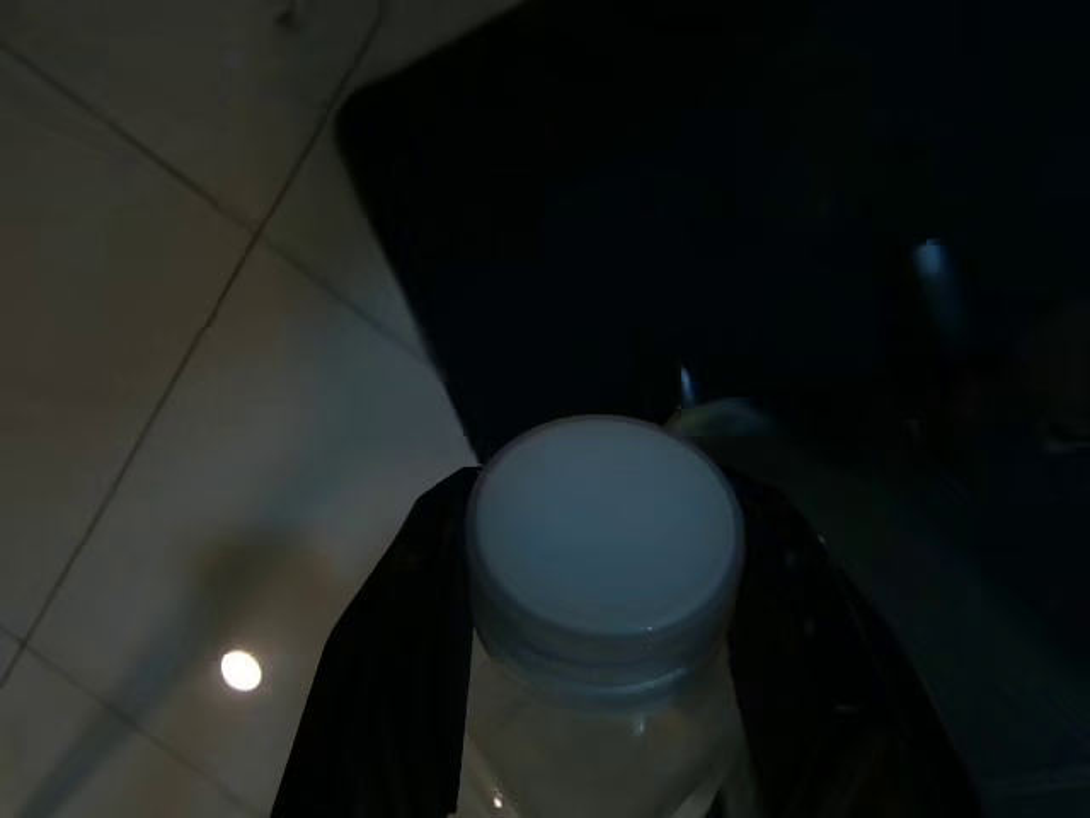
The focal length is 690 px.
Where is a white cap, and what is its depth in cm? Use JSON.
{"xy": [603, 544], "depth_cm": 8.4}
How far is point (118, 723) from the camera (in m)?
0.87
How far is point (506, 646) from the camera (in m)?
0.08
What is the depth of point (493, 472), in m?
0.09
